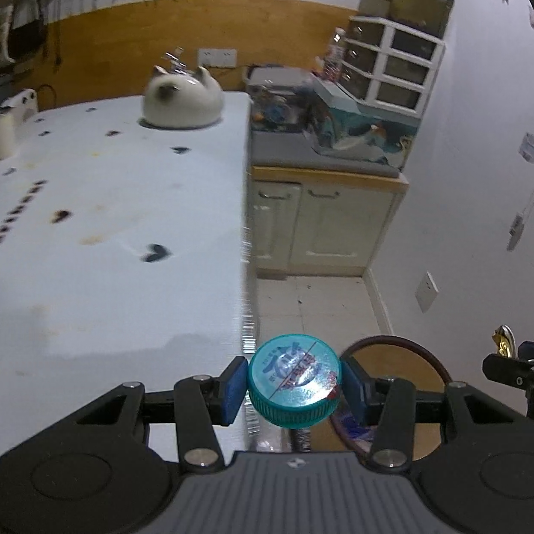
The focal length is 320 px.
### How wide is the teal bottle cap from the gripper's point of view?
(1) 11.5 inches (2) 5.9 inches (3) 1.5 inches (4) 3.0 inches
(3)

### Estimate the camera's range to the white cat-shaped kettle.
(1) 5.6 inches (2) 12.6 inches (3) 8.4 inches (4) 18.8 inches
(4)

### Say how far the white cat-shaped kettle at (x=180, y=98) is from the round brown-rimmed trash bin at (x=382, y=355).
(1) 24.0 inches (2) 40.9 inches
(1)

